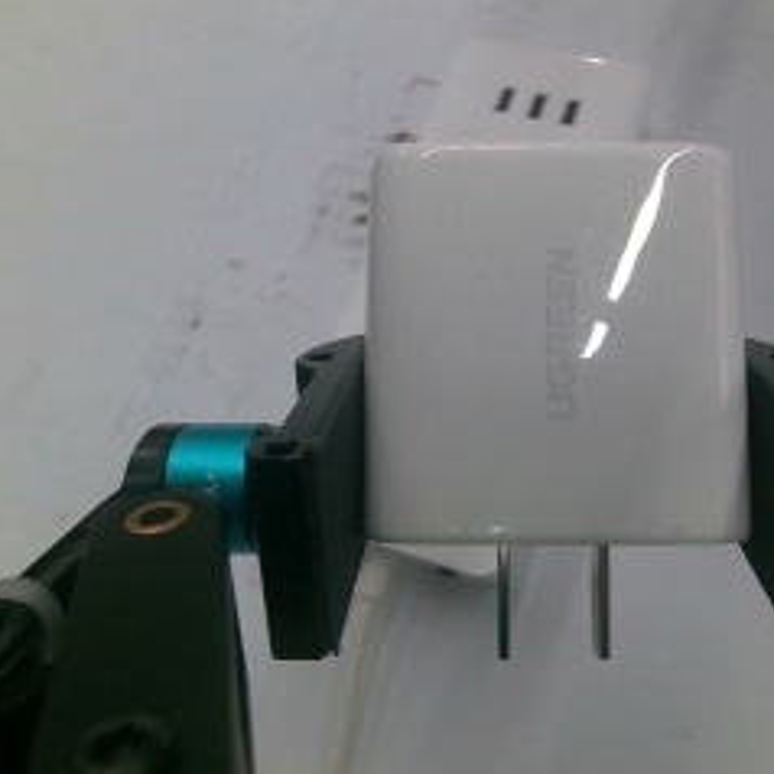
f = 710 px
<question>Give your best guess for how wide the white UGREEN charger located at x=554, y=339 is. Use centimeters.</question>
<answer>Maybe 4.9 centimeters.</answer>
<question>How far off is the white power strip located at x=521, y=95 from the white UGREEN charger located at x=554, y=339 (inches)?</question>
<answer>Just about 9.1 inches.</answer>
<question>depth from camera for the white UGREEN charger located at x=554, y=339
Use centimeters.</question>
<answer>About 9.2 centimeters from the camera.</answer>
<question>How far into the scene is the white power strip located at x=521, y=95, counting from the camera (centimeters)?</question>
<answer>Approximately 29.3 centimeters.</answer>
